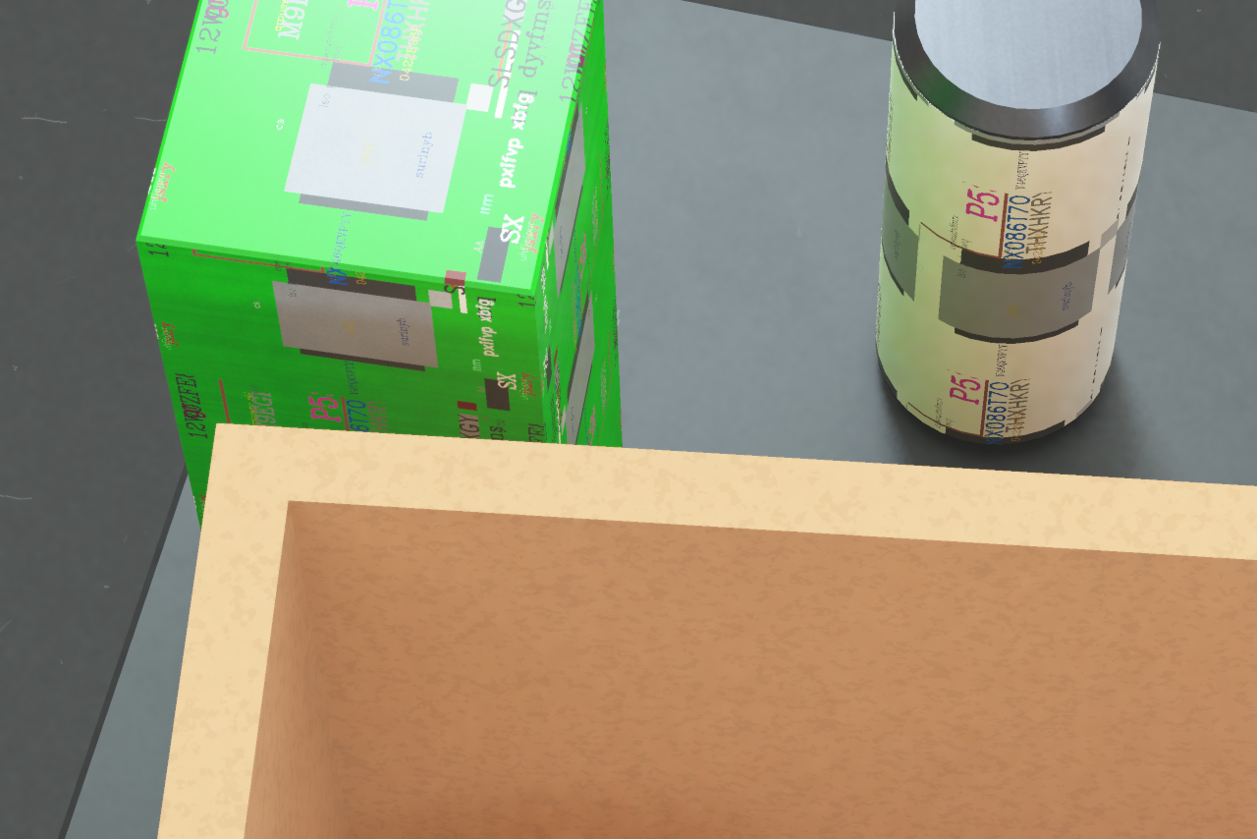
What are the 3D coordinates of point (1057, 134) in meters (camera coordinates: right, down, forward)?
(0.084, -0.056, 0.868)

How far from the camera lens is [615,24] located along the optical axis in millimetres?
1039

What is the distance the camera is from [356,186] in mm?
773

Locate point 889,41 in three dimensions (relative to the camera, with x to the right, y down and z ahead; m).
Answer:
(0.061, -0.088, 1.035)

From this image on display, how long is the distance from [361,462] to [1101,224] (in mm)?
229

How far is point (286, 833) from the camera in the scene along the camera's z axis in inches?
29.64

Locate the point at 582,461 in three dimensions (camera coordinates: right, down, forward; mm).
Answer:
(-8, 7, 732)

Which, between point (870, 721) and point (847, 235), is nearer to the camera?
point (870, 721)

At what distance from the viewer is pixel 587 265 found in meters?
0.836

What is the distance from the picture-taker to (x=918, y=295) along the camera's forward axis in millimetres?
937

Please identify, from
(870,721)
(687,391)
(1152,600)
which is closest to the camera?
(1152,600)

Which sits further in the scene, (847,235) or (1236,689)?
(847,235)

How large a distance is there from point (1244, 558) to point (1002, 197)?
182 mm

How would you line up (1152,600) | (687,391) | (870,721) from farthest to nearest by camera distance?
(687,391) > (870,721) > (1152,600)

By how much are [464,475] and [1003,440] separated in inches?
10.53

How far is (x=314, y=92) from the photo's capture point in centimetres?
78.3

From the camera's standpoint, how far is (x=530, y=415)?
800 mm

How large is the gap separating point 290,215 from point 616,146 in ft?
0.851

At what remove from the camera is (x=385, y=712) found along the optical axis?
0.799 metres

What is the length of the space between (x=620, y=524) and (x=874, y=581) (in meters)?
0.045

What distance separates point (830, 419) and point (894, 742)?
20.2cm

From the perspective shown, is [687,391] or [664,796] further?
[687,391]

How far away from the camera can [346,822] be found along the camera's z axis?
2.759 ft
